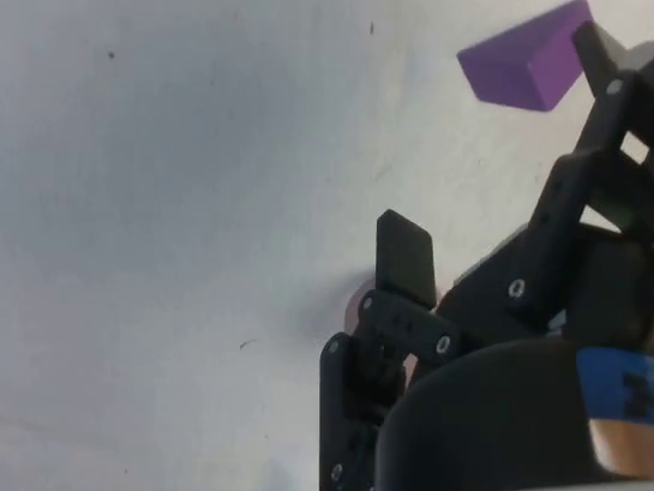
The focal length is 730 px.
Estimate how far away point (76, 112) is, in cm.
34.2
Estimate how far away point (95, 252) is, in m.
0.414
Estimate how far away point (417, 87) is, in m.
0.339
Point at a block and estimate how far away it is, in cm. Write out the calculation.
Location: (528, 58)
Edges: (520, 24), (556, 104)
Apparent size = sqrt((556 - 520)^2 + (104 - 24)^2) = 88 px
True size ≈ 3.8 cm
Depth = focal length * true size / apparent size = 730 * 3.8 / 88 = 31.5 cm
